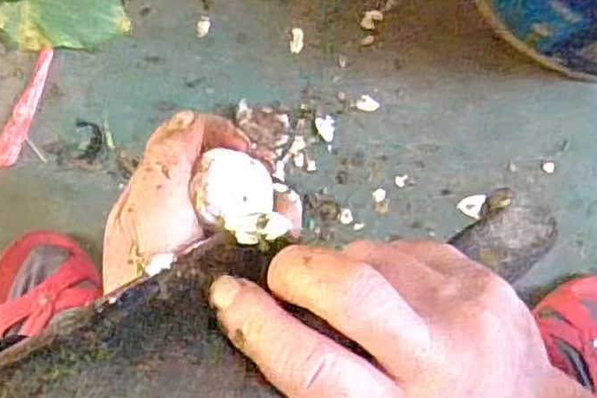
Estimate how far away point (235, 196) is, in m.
0.235
